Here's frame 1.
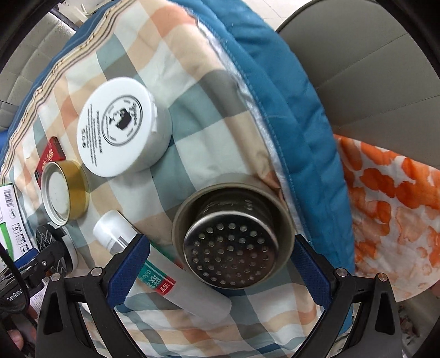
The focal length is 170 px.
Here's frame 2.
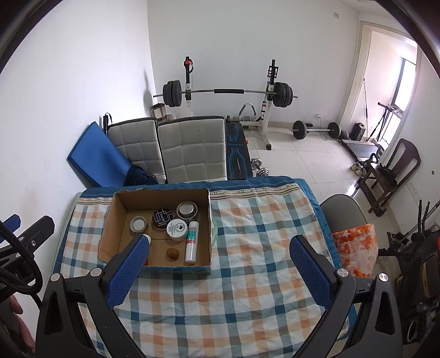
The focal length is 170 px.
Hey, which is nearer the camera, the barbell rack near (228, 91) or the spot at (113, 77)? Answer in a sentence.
The spot at (113, 77) is the nearer one.

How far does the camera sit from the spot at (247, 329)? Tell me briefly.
Somewhere near 33.3 cm.

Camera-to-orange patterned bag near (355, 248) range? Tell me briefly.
Approximately 42.3 cm.

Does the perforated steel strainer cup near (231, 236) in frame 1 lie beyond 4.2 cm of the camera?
yes

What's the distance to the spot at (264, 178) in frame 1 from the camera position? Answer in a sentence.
It's about 11.5 cm away.

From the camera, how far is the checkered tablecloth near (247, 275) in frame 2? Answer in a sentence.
It's roughly 44.4 cm from the lens.

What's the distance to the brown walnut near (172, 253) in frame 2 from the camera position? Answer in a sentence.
It's 46.1 cm away.

